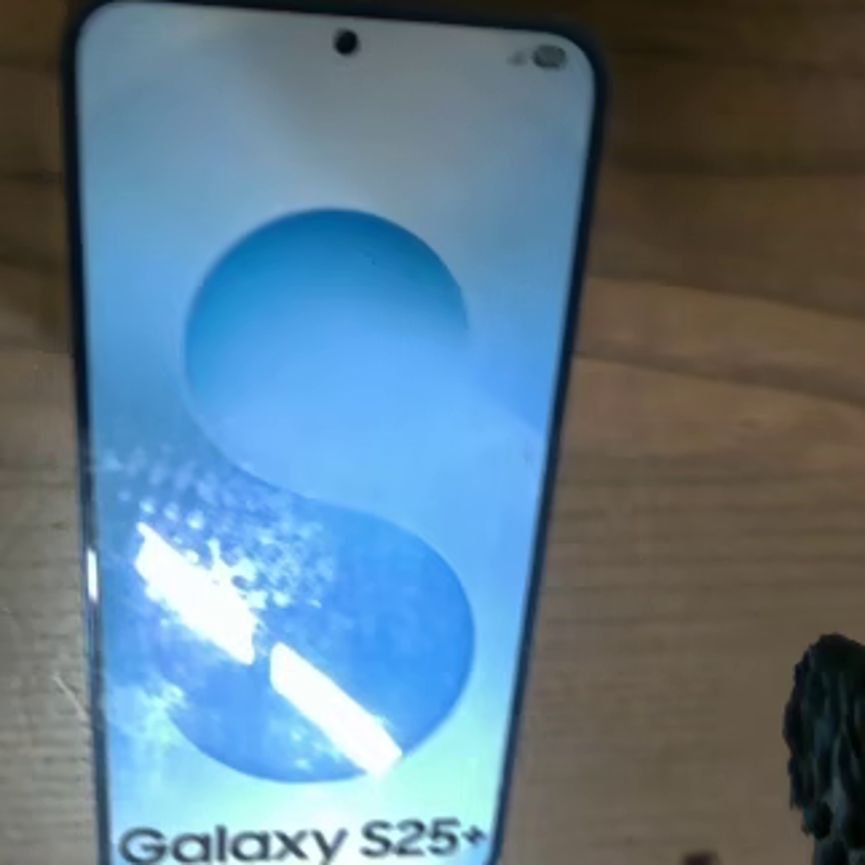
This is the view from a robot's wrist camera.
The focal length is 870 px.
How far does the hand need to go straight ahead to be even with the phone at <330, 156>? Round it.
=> 5 cm
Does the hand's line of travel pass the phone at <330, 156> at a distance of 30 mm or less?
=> no
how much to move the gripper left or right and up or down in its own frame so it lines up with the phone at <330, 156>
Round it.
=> 1 cm left and 5 cm up
